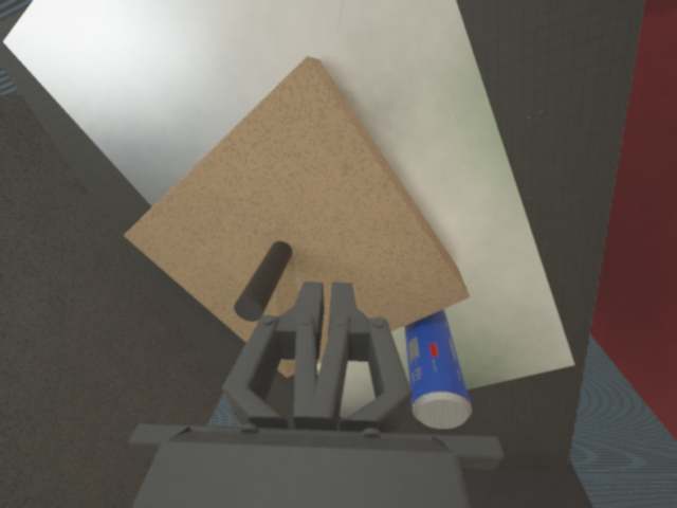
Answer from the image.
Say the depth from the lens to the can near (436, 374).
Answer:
about 0.284 m
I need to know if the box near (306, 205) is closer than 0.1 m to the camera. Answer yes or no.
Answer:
no
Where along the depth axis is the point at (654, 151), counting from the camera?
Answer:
about 0.475 m
